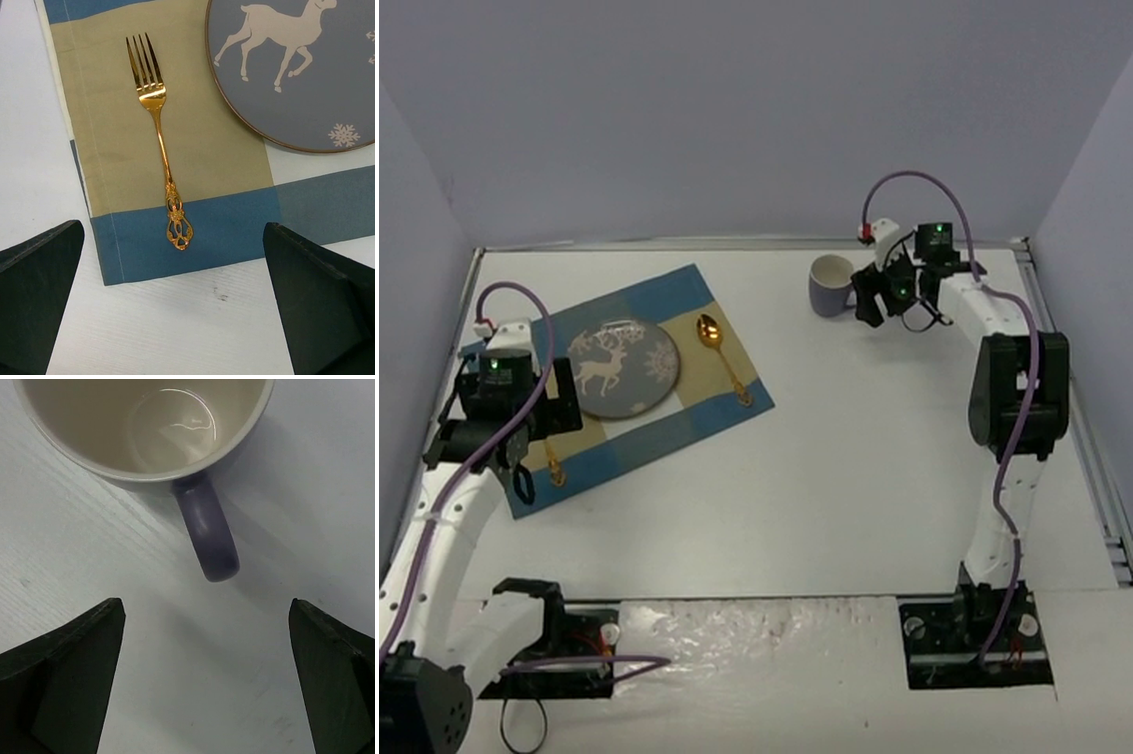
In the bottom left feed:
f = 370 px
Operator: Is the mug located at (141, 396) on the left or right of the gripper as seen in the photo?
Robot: left
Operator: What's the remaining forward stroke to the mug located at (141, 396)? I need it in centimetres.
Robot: 11.7 centimetres
